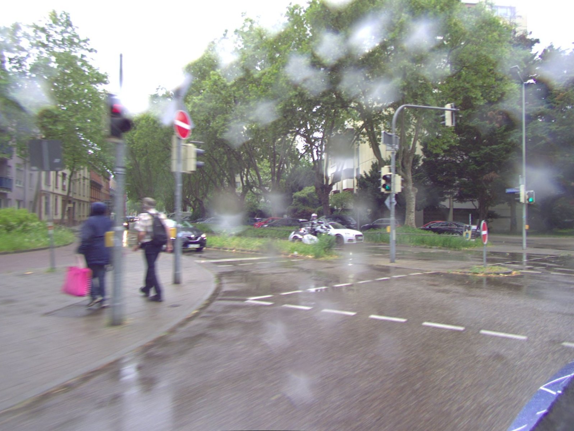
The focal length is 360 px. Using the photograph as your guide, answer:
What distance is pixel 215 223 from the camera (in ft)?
130

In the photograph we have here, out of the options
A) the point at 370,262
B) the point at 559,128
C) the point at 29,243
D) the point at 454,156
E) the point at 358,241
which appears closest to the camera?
the point at 370,262

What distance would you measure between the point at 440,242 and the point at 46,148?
18535 mm

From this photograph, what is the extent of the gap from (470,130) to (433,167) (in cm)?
663

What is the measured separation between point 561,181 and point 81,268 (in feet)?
122

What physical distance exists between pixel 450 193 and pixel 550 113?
46.9 feet

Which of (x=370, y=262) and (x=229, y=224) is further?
(x=229, y=224)

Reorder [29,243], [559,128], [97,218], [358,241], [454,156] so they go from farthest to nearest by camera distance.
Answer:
[454,156] > [559,128] > [358,241] > [29,243] > [97,218]

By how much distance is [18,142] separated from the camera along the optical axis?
20454 millimetres

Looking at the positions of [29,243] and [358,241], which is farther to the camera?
[358,241]

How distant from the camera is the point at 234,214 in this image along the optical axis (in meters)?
35.4

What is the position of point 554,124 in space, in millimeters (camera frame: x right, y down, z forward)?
(21133, -6894, 29436)

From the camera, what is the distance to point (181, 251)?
1416 cm

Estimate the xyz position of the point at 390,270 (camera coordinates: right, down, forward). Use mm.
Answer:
(2759, 1415, 9759)

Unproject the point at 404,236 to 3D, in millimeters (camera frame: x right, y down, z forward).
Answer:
(6909, 1185, 21439)

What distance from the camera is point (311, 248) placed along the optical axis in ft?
44.4

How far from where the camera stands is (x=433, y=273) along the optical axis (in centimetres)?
924

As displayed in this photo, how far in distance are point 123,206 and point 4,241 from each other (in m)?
13.0

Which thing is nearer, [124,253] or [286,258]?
[124,253]

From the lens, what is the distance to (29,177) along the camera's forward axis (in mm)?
35212

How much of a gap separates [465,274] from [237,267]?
19.4 ft

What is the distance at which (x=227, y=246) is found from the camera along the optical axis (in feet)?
53.3

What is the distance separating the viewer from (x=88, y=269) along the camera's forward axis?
5.34m
